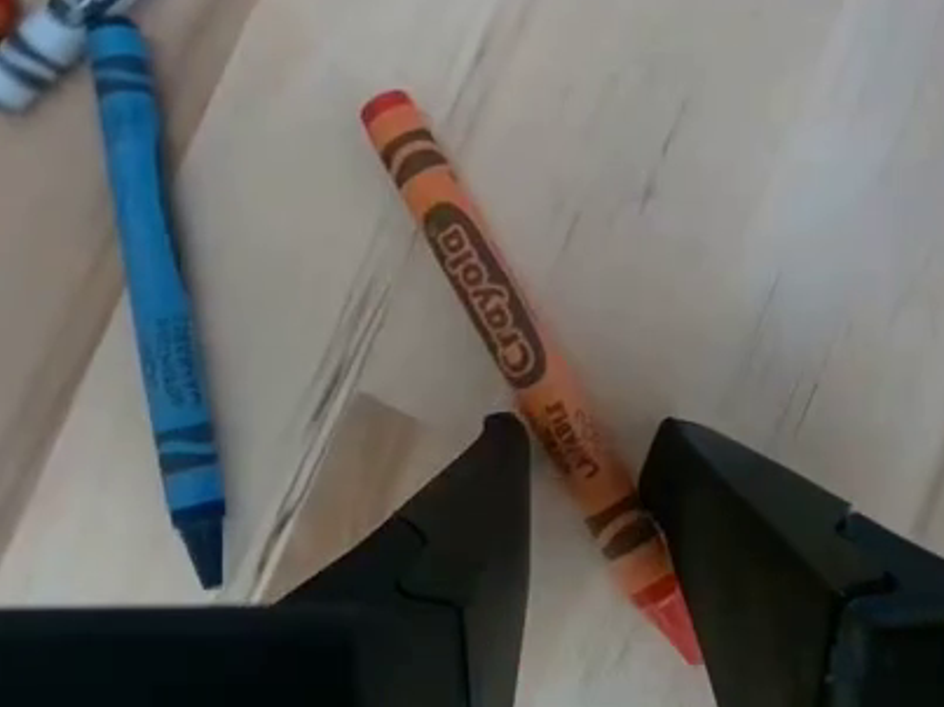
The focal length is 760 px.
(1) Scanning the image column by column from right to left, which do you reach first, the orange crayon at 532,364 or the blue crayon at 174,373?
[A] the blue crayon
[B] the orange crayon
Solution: [B] the orange crayon
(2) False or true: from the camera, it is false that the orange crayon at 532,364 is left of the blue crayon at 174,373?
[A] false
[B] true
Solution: [B] true
